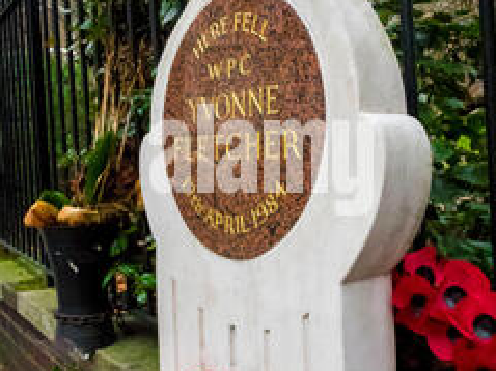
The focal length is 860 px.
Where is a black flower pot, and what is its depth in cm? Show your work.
Position in the image: (79, 287)
Endpoints: (75, 226), (86, 357)
Apparent size = sqrt((86 - 75)^2 + (357 - 226)^2) = 131 px
Real size: about 32.8 cm
Distance = focal length * real size / apparent size = 860 * 32.8 / 131 = 215.3 cm
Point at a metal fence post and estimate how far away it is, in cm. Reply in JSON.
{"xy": [36, 69], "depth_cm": 309.5}
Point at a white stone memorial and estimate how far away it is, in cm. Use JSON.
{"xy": [285, 245], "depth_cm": 130.1}
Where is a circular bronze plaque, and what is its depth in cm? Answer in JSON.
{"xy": [243, 123], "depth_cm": 137.9}
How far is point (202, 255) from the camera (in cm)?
145.5
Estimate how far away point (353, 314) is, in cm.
121.0
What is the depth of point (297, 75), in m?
1.284
